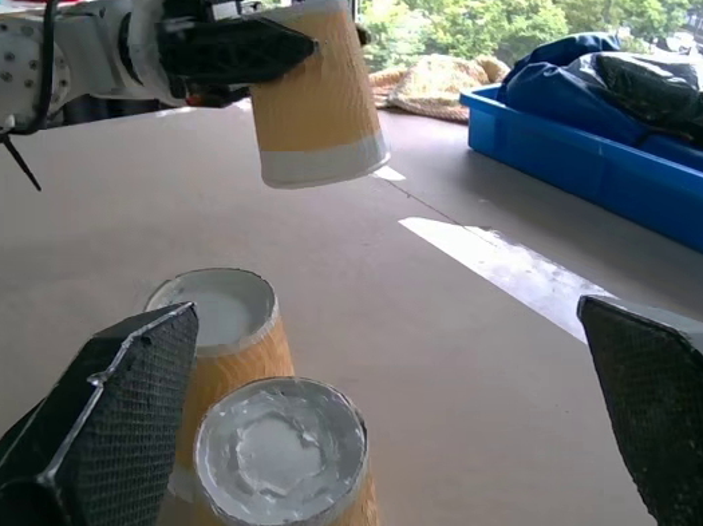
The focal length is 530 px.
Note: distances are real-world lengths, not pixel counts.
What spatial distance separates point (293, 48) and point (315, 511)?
0.685 feet

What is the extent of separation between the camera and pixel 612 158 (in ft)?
1.360

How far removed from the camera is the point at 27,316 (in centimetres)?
32.7

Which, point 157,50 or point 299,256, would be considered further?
point 299,256

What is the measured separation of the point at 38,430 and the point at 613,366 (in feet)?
0.282

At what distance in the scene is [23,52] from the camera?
0.937 feet

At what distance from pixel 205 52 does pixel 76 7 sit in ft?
0.334

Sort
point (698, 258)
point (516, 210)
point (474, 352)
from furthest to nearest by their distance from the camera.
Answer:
1. point (516, 210)
2. point (698, 258)
3. point (474, 352)

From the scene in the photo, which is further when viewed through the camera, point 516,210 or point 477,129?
point 477,129

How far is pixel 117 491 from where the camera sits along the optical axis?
0.216 feet

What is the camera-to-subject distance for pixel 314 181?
0.963ft

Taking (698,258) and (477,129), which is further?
(477,129)

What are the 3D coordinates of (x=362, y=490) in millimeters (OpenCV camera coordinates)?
(3, 63, 145)

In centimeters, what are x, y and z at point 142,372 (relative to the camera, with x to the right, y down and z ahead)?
(-3.1, 1.6, 7.6)

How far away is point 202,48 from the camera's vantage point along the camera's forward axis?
0.847 ft

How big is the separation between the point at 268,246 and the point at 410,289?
0.385ft

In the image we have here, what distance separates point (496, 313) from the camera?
334mm

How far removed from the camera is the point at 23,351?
300 mm

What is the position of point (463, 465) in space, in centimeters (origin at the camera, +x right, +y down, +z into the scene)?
(5.1, 9.3, 24.0)

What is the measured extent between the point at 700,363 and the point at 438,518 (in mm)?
177

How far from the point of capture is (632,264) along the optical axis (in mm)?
384

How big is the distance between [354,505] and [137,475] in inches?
3.33

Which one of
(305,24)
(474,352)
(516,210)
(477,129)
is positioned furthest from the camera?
(477,129)
